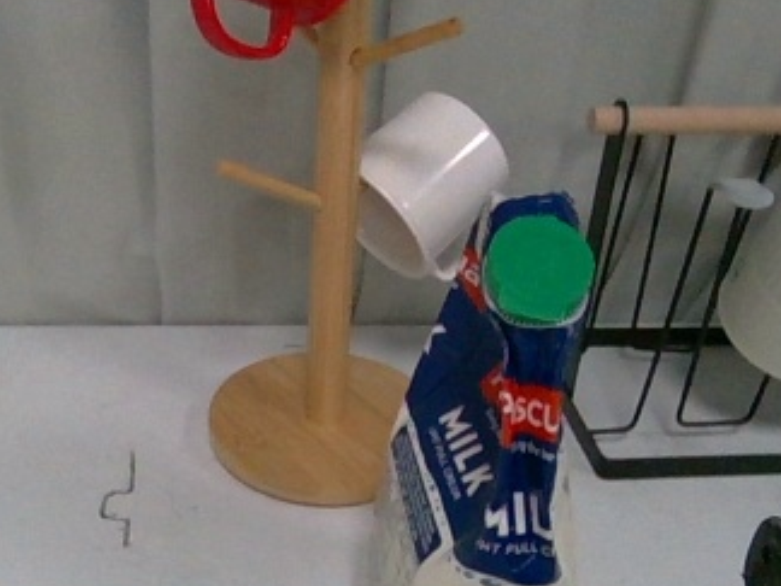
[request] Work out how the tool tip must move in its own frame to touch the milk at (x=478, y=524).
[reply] Right 6.1 cm, then down 13.0 cm, then forward 14.5 cm.
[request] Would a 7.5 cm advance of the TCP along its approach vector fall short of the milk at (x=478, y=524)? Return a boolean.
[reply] True
